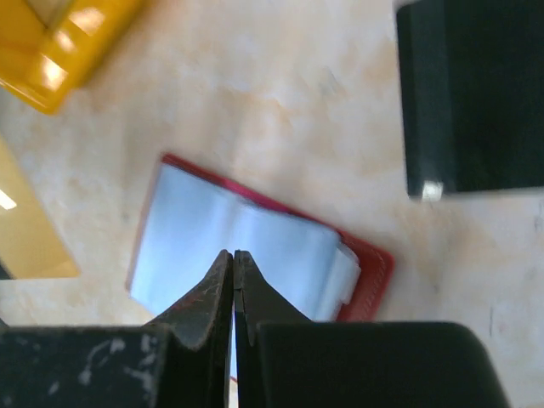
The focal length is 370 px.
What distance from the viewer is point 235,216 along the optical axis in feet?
0.660

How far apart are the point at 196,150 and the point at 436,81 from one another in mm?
134

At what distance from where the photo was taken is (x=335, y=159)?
0.581 ft

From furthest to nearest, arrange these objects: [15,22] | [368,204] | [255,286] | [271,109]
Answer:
1. [15,22]
2. [271,109]
3. [368,204]
4. [255,286]

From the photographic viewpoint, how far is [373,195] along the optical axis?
0.168m

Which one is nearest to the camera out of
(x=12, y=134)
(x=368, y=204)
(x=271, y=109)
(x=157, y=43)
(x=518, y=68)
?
(x=518, y=68)

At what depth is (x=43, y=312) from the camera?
13.08 inches

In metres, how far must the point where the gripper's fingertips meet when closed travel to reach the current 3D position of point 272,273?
0.044

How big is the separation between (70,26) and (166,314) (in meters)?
0.225

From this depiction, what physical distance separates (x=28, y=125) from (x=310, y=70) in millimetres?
305

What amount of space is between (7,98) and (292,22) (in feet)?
1.133

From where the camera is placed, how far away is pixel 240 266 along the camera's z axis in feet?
0.397

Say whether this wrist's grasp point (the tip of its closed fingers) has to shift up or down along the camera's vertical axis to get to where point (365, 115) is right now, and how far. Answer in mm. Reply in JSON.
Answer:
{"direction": "up", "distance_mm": 62}

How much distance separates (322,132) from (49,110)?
21.2cm

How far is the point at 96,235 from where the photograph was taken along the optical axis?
284 millimetres

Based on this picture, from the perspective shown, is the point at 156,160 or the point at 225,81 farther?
the point at 156,160

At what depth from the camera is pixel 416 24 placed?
15.8cm

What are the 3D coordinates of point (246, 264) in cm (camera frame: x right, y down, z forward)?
(-0.9, 2.0, 12.4)

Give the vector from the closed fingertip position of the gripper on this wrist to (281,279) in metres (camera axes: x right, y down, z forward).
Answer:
(0.019, 0.016, 0.036)

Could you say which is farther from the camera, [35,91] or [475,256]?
[35,91]

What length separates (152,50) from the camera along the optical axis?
9.67 inches

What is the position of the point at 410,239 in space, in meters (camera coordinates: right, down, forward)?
(0.058, 0.015, 0.160)

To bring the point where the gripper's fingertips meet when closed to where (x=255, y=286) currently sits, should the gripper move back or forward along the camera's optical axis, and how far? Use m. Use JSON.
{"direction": "back", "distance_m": 0.046}

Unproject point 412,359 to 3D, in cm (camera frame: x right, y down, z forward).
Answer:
(1.2, 1.4, 3.3)

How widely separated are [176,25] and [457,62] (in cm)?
16.9

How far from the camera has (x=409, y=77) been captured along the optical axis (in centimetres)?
15.9

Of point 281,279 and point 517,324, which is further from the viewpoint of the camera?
point 281,279
